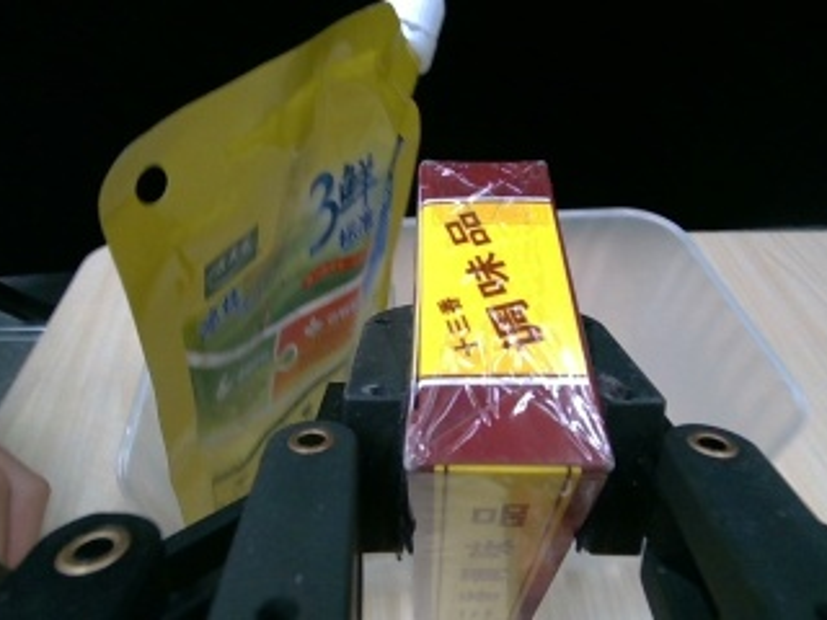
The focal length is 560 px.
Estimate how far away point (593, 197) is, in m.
1.009
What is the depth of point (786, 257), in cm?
41.4
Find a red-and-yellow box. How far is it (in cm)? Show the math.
Position in the image: (510, 461)
Edges: (414, 390), (593, 390)
Size in pixels = 593 - 414 = 179 px
Physical size ≈ 2.2 cm
Distance from the camera = focal length × physical size / size in pixels = 560 × 2.2 / 179 = 6.9 cm
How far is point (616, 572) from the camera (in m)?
0.247
